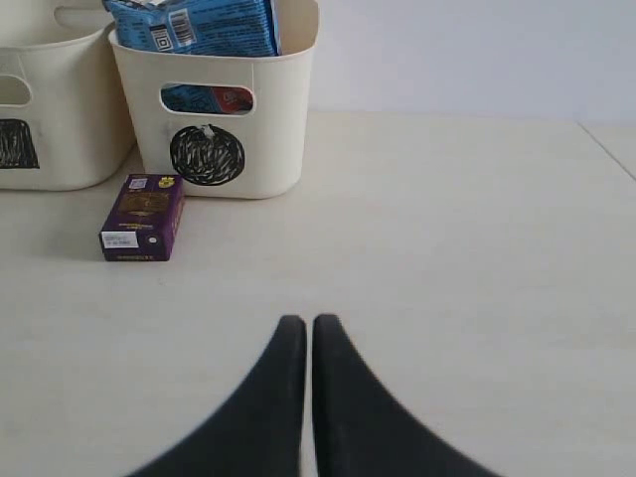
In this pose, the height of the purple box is 3 centimetres.
